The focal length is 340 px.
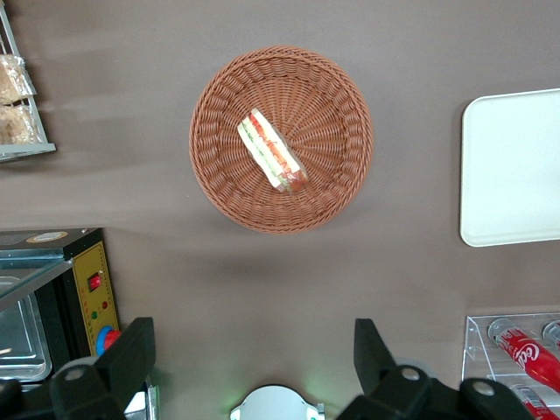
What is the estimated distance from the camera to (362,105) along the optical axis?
1.709 ft

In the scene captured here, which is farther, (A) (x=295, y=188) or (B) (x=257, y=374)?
(B) (x=257, y=374)

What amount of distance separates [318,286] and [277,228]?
160 millimetres

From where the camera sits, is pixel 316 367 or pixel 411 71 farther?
pixel 316 367

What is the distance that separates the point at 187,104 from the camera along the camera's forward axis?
58.1 cm

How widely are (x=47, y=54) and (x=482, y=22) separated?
715 mm

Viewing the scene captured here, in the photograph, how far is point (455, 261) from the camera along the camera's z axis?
64.0cm

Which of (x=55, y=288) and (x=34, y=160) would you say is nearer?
(x=55, y=288)

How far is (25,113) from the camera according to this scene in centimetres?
55.5

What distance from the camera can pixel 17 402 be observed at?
9.7cm

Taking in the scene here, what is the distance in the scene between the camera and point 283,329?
0.68 meters

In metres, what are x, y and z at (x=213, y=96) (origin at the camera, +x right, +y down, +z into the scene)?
(-0.109, -0.187, 0.537)

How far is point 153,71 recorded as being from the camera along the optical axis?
0.57 metres

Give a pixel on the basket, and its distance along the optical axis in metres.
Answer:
(227, 175), 0.596 metres

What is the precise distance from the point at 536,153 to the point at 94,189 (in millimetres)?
790

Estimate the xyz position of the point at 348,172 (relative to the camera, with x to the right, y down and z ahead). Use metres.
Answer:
(0.111, -0.070, 0.568)

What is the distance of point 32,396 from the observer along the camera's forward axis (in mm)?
102

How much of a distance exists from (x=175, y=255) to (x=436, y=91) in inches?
21.62
